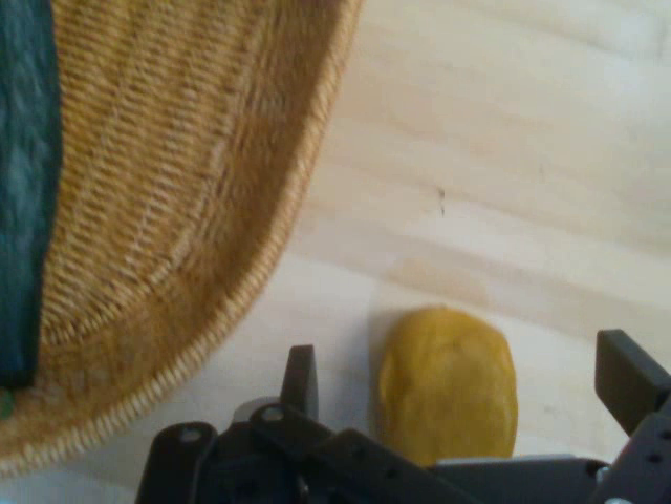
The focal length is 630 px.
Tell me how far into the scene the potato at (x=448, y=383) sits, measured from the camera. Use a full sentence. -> The distance from the camera to the potato at (x=448, y=383) is 0.243 m.
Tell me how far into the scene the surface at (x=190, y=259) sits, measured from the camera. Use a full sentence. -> The distance from the camera to the surface at (x=190, y=259) is 0.273 m.
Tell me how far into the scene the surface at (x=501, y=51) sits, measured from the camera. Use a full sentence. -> The distance from the camera to the surface at (x=501, y=51) is 0.311 m.
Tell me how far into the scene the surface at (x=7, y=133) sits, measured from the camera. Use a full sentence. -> The distance from the camera to the surface at (x=7, y=133) is 0.237 m.
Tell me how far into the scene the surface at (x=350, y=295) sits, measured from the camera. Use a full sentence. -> The distance from the camera to the surface at (x=350, y=295) is 0.288 m.
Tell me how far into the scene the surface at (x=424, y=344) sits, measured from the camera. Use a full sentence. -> The distance from the camera to the surface at (x=424, y=344) is 0.250 m.
